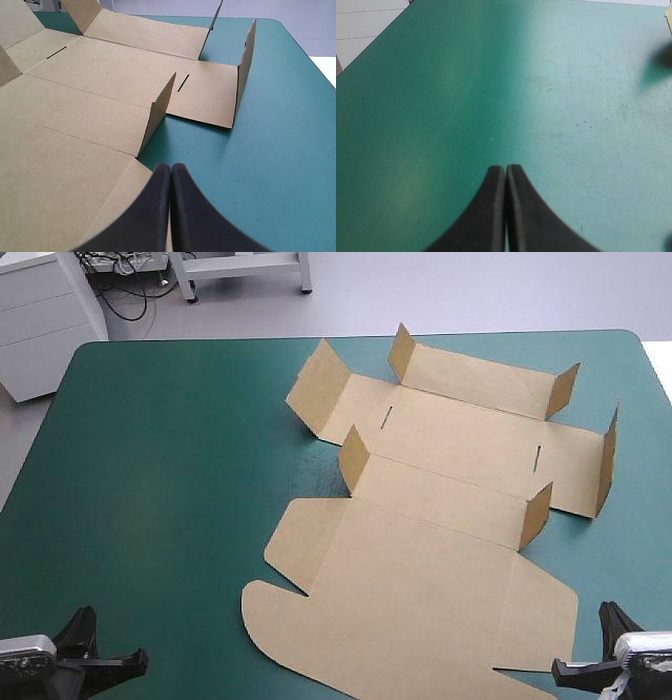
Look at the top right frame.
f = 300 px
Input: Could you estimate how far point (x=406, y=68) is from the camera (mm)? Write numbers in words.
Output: four hundred forty-five millimetres
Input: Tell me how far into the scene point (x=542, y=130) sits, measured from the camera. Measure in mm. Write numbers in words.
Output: three hundred sixty millimetres
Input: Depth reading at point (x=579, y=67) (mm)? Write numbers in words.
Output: four hundred sixty-four millimetres
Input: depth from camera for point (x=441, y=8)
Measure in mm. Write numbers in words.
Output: six hundred six millimetres
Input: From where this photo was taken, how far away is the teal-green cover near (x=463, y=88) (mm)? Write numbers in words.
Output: four hundred fifteen millimetres
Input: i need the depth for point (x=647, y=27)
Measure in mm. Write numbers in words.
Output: five hundred seventy-three millimetres
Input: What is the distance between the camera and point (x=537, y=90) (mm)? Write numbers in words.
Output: four hundred eighteen millimetres
